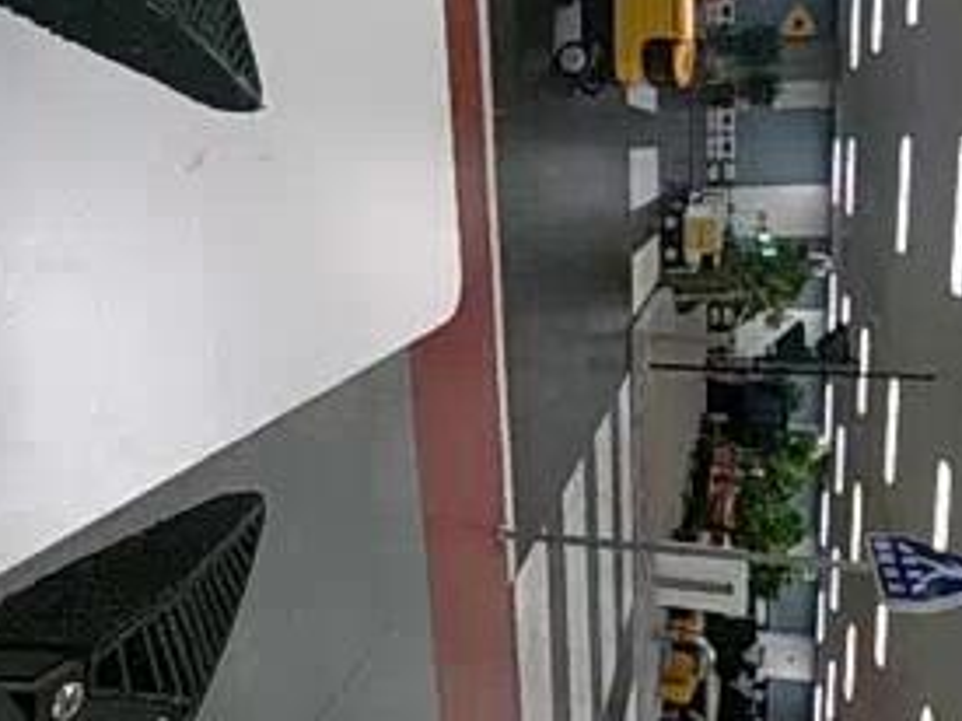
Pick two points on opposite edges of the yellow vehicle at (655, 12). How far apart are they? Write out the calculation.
Real span ≈ 63.0 cm
Edge pixels: (583, 15), (695, 11)
Span in the image = √((695 − 583)² + (15 − 11)²) = 112 px
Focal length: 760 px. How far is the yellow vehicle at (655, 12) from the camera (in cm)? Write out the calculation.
Distance from the camera = focal length × real span ÷ span in the image = 760 × 63.0 ÷ 112 = 427.5 cm
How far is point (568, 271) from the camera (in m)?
4.583
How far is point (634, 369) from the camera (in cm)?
677.1
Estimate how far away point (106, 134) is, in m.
0.307
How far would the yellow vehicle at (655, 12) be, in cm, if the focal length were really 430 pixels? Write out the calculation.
Distance from the camera = focal length × real span ÷ span in the image = 430 × 63.0 ÷ 112 = 241.9 cm
